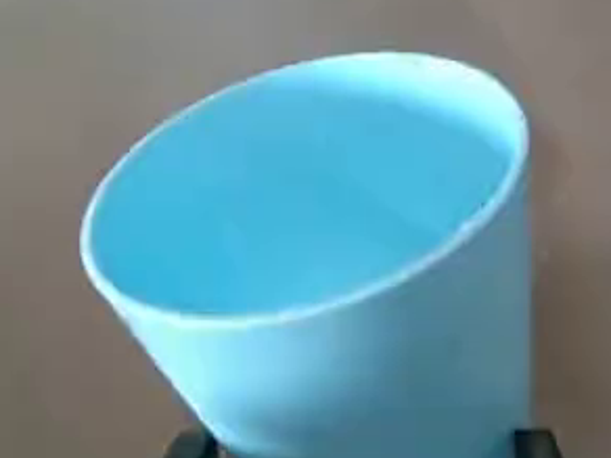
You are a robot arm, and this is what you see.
| viewer distance to the spot at pixel (542, 51) (cm) | 32 |
| nearer to lens (the spot at pixel (354, 40) / the spot at pixel (317, 373)) | spot at pixel (317, 373) |
| straight-line distance the spot at pixel (488, 438) to the spot at pixel (331, 216) (cm) | 6 |
| distance camera to the spot at pixel (488, 438) (cm) | 15 |
| dist the spot at pixel (542, 51) to the spot at pixel (354, 40) (cm) | 9 |
| nearer to lens (the spot at pixel (80, 337) / the spot at pixel (331, 216)) | spot at pixel (331, 216) |
